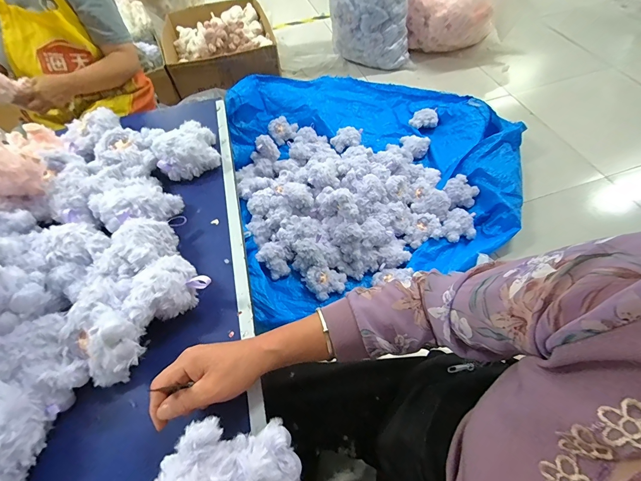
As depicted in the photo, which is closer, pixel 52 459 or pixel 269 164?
pixel 52 459

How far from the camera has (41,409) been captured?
36.4 centimetres

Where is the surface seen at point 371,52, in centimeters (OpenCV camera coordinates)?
(25.5, -94.7, 155.4)

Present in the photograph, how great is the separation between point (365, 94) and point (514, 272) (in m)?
1.379

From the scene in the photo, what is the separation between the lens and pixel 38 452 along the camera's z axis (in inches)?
13.70

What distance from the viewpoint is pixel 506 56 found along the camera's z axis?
67.70 inches

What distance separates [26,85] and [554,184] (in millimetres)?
1866

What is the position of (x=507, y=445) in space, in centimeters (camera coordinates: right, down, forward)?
(15.0, 16.4, 24.6)

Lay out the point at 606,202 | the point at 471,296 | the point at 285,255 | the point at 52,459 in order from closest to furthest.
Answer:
the point at 471,296, the point at 52,459, the point at 285,255, the point at 606,202

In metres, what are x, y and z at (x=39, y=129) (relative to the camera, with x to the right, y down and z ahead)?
(-0.536, -0.211, 0.587)

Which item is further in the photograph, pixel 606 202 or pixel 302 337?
pixel 606 202

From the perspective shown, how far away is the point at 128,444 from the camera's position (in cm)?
36.7

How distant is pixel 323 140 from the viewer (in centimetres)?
134.8

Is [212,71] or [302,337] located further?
[212,71]

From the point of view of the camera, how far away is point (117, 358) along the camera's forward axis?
1.113 ft

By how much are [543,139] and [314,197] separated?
1053mm

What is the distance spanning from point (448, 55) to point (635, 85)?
86.6cm

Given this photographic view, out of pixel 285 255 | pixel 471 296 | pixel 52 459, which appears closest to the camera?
pixel 471 296

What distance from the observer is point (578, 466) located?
7.79 inches

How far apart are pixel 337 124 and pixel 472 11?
2.653 feet

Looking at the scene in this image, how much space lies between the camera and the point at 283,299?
101.8 centimetres

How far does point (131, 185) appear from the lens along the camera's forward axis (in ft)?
1.679

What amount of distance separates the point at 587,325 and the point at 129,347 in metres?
0.421
